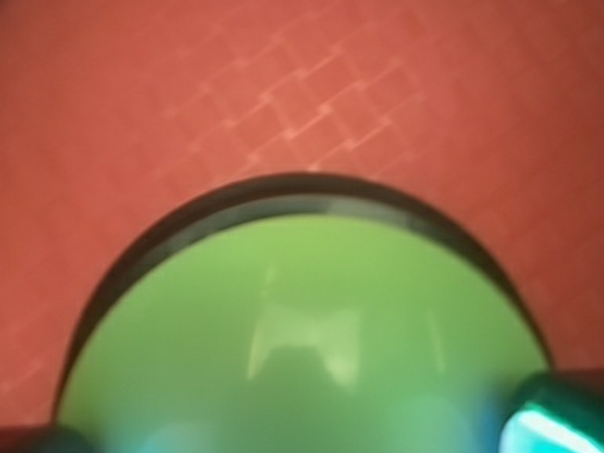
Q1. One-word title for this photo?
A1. Green

Q2. Depth to the spot at (358, 27), please. I need it in mm. Reply in plain English.
A2. About 103 millimeters.

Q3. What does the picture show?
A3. A blurry close-up shows a shiny, round green object with a dark edge against a red patterned surface, with parts of the gripper at the bottom corners.

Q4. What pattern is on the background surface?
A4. It has a faint grid of slanted, brick-like shapes.

Q5. Not the pixel distance, the real one: how far is the spot at (576, 205) from the point @ (303, 405)? I need it in mm. Reply in plain English.
A5. It's about 72 millimeters.

